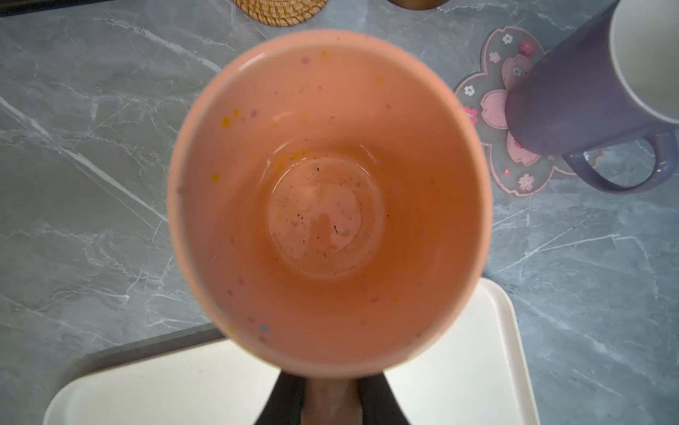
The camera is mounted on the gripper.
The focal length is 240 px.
depth of pixel column 602, row 281
(Unit: meters) Answer in a sentence.
Answer: The depth is 0.227 m.
Is pixel column 71, row 148 farther from the camera than pixel column 193, row 187, or is it the other way around? Tell me briefly.
Answer: Farther: pixel column 71, row 148
How far away does pixel column 588, row 412 sit from the point where this was shot? (Unit: meters) Tell me briefly.
Answer: Roughly 0.218 m from the viewpoint.
Please report the distance between the lens and pixel column 195, row 63. (Unit: meters) Tell me briefly.
Answer: Around 0.216 m.
Judging from the image, how far is pixel column 602, row 281 from pixel column 193, row 187? (Unit: meters) Answer in a sentence.
Answer: The distance is about 0.345 m.
